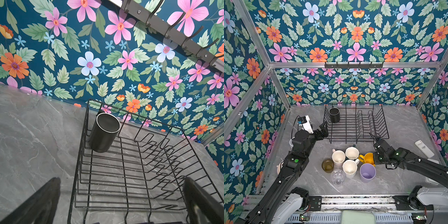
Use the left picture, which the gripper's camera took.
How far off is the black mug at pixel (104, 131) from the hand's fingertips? 26.8 centimeters
